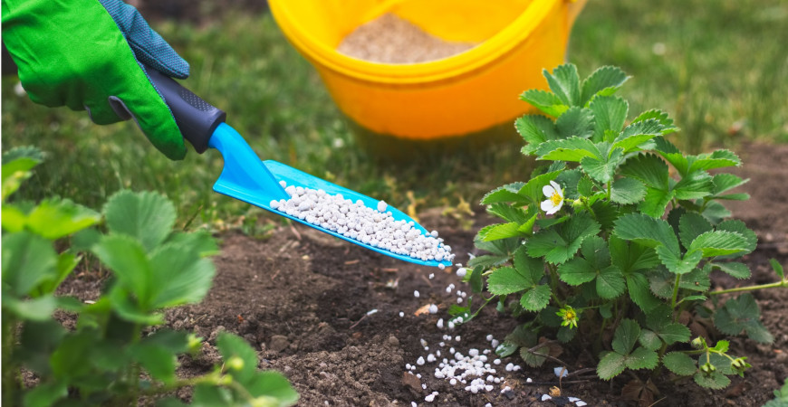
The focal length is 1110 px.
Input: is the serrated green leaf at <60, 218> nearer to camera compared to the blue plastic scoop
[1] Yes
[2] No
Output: 1
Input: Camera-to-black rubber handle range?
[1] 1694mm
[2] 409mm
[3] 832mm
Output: 3
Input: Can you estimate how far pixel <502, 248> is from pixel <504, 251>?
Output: 3mm
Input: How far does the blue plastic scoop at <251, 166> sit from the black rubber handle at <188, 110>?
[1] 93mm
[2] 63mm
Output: 2
